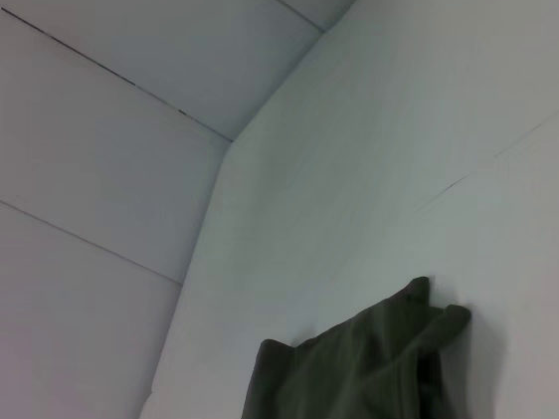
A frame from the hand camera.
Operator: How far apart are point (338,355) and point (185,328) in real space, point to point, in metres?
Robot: 0.559 meters
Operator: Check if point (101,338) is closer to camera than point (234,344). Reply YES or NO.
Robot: NO
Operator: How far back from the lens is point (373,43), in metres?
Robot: 0.862 meters
